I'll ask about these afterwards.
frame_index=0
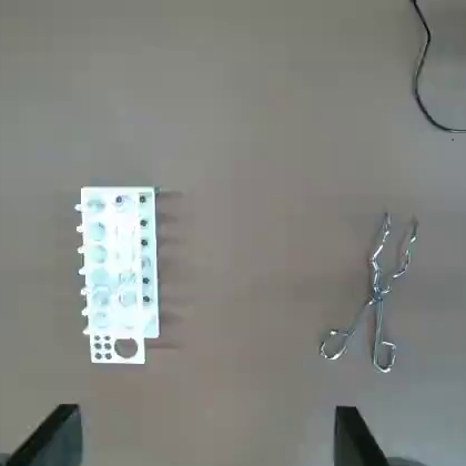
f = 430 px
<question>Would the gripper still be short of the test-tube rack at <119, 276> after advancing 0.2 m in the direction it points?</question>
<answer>Yes.</answer>
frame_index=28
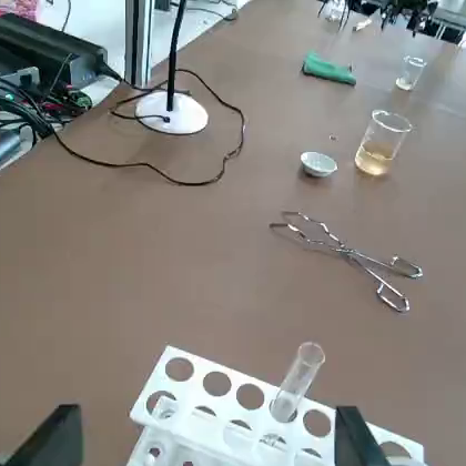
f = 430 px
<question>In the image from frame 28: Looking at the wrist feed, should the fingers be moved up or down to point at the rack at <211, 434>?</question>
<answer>Down.</answer>
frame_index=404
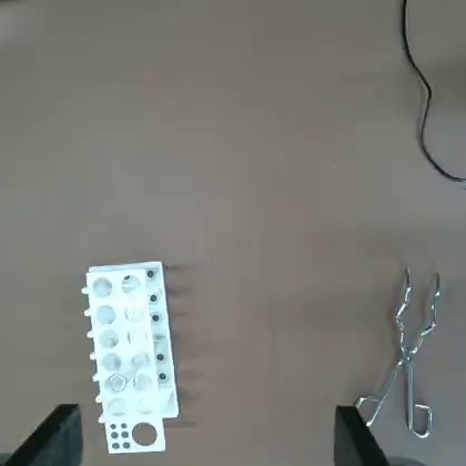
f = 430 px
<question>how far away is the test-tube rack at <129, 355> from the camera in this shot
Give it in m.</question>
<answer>0.505 m.</answer>
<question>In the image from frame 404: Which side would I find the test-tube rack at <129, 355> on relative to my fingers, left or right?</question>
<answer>Left.</answer>
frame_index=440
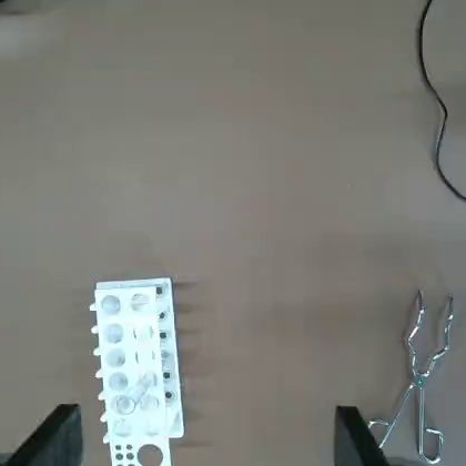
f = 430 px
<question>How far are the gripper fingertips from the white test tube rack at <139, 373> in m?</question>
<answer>0.358 m.</answer>
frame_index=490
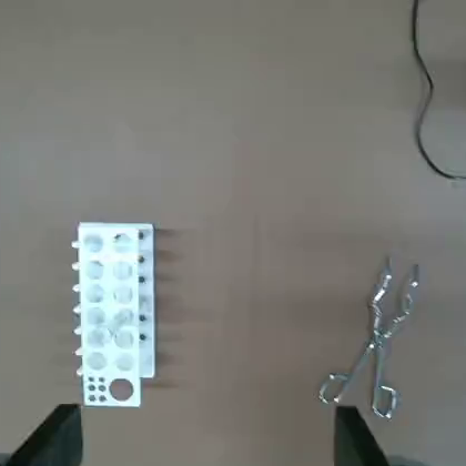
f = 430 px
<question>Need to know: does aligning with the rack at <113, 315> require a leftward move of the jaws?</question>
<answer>Yes.</answer>
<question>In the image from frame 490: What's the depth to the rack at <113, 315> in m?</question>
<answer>0.517 m.</answer>
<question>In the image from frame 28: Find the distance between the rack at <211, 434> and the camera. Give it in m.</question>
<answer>0.315 m.</answer>
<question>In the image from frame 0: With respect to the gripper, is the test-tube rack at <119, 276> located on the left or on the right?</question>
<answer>Left.</answer>
